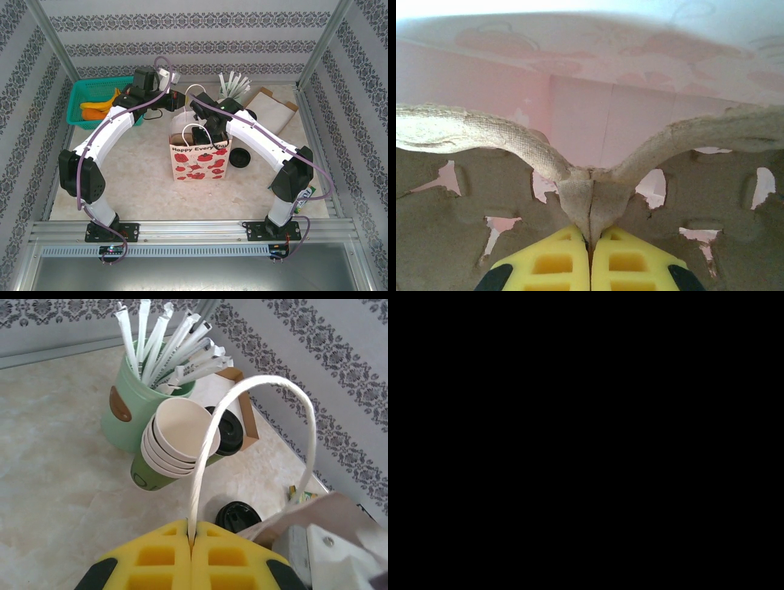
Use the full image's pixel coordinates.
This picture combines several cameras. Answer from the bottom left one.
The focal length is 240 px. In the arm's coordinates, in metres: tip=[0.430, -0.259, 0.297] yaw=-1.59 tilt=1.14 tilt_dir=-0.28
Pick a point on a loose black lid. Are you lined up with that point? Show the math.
Loose black lid: at (238, 516)
Where the gripper would land if lowered vertically: (83, 586)
Gap right in the picture ≈ 0.232 m
Gap up in the picture ≈ 0.119 m
Picture right, in the arm's axes = (cos(yaw), sin(yaw)) = (cos(-1.59), sin(-1.59)) = (-0.019, -1.000)
Picture up, in the arm's axes = (-sin(yaw), cos(yaw)) = (1.000, -0.019)
Move = gap right × picture right + gap up × picture up = 0.232 × (-0.019, -1.000) + 0.119 × (1.000, -0.019) = (0.115, -0.234) m
Target = tip + move = (0.430, -0.259) + (0.115, -0.234) = (0.545, -0.493) m
Length of the move = √(0.115² + (-0.234)²) = 0.261 m
Lined up (within 0.02 m)? 0.261 ≥ 0.02, so no
